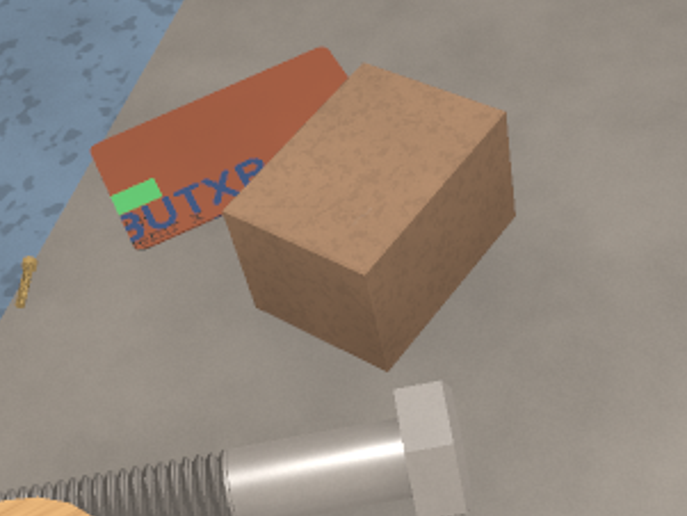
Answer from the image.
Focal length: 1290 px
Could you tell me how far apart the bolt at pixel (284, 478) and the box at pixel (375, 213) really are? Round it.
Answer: In the real scene, the bolt at pixel (284, 478) and the box at pixel (375, 213) are separated by 7 centimeters, point to point.
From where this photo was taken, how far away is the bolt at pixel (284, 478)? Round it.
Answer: The camera's distance to the bolt at pixel (284, 478) comes out to 30 centimeters.
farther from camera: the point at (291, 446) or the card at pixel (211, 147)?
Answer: When the point at (291, 446) and the card at pixel (211, 147) are compared by camera distance, the farther is the card at pixel (211, 147).
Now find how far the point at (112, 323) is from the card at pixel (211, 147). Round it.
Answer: Between the card at pixel (211, 147) and the point at (112, 323), the distance is 7 centimeters.
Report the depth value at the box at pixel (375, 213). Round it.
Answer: The box at pixel (375, 213) lies at roughly 32 centimeters from the camera.
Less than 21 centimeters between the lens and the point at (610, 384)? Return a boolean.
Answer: false
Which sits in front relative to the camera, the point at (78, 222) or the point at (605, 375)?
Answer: Of the point at (78, 222) and the point at (605, 375), the shallower in depth is the point at (605, 375).
